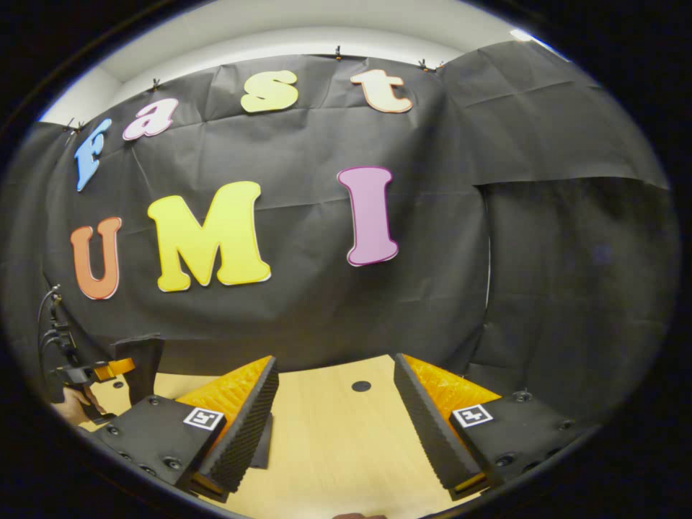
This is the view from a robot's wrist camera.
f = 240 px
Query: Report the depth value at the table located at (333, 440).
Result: 0.366 meters
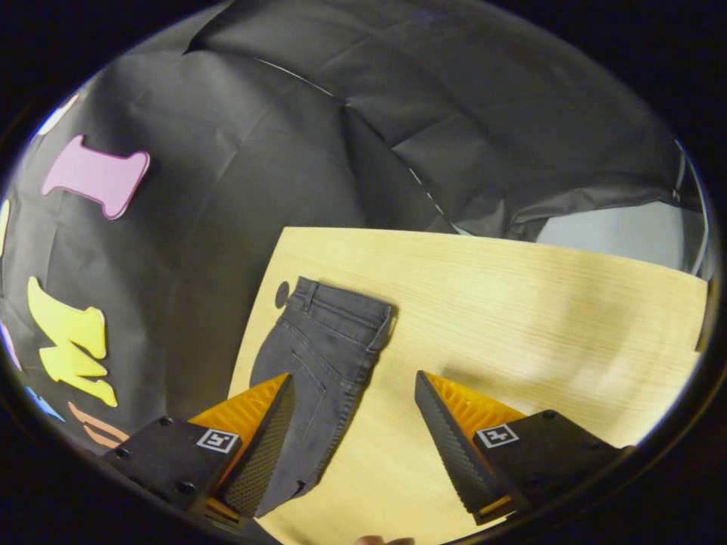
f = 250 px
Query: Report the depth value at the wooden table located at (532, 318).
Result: 0.139 meters
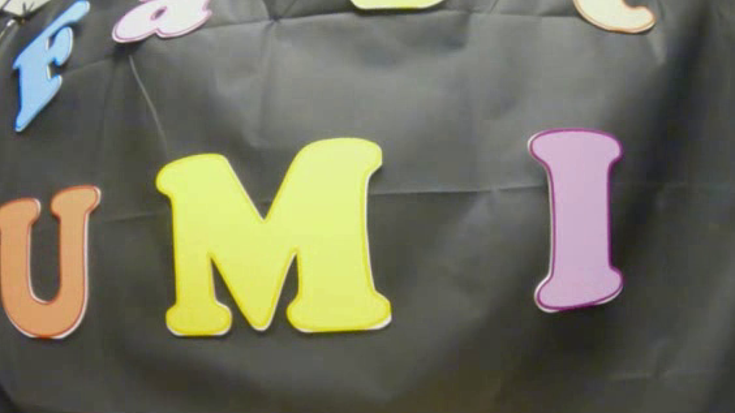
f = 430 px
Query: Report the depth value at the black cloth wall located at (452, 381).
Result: 0.588 meters
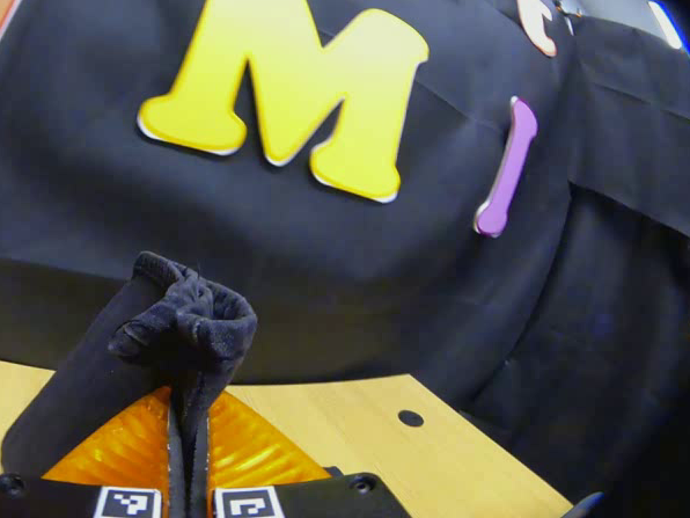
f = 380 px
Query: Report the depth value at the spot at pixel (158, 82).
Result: 0.298 meters
